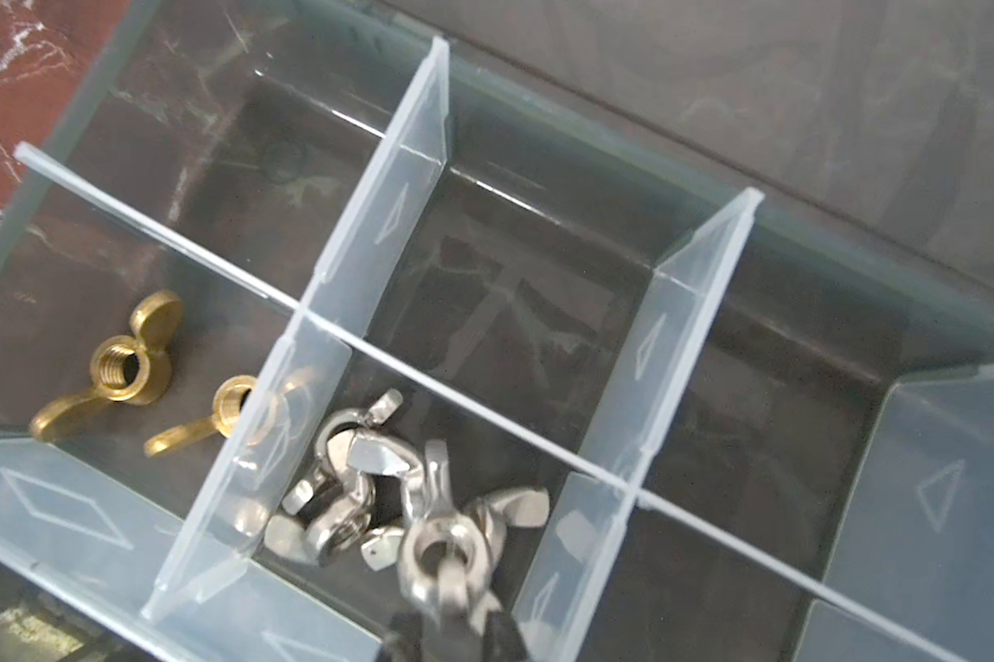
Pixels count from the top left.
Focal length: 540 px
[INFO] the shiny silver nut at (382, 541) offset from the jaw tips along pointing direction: 4 cm
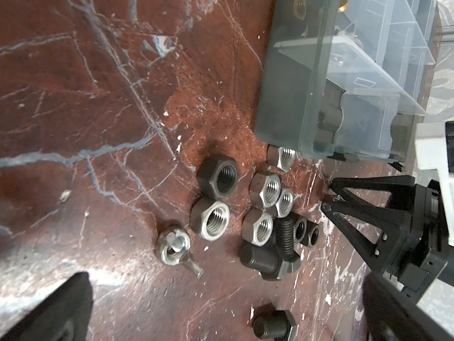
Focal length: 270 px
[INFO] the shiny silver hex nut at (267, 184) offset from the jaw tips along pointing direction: 10 cm
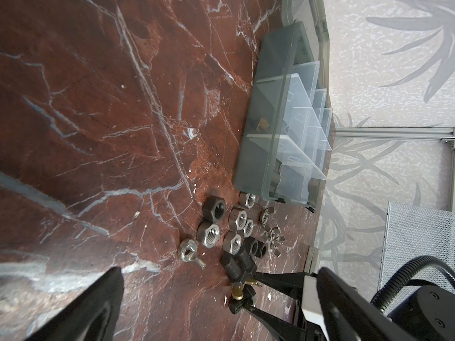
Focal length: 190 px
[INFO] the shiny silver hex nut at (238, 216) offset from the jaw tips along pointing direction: 13 cm
